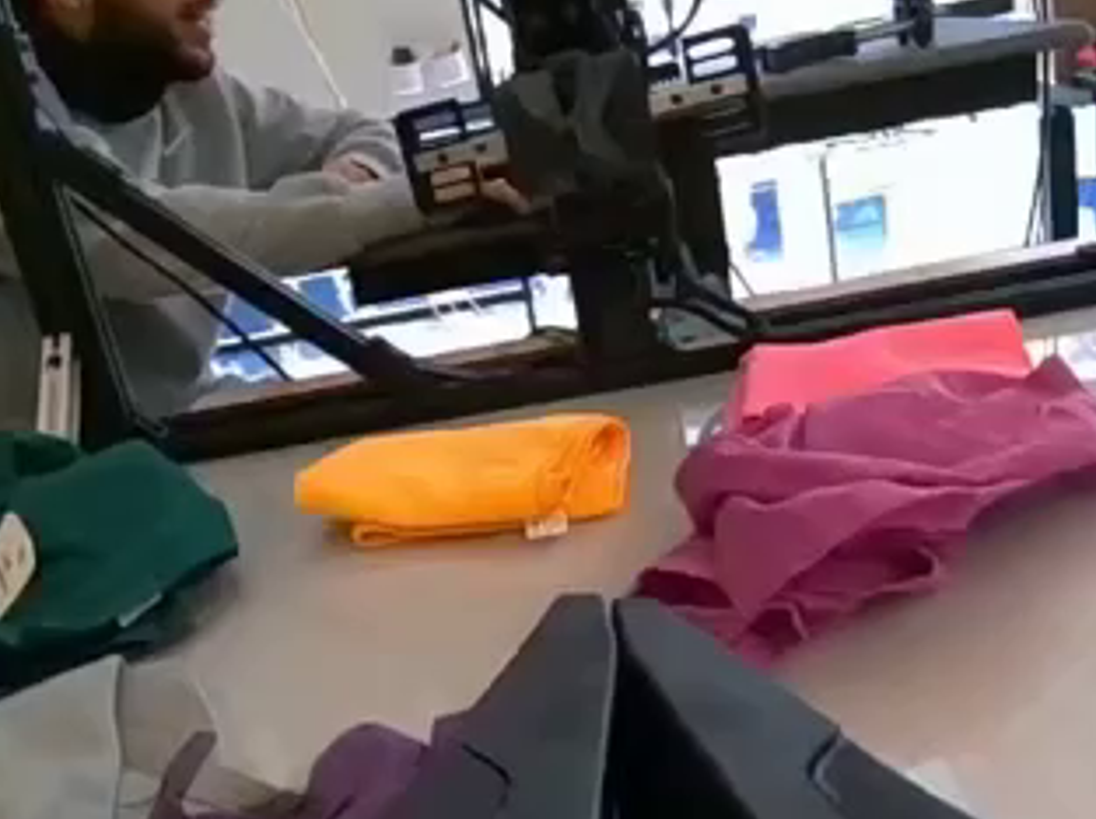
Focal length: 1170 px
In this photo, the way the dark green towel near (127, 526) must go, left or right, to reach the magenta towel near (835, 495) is right.
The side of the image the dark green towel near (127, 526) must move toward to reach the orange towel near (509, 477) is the right.
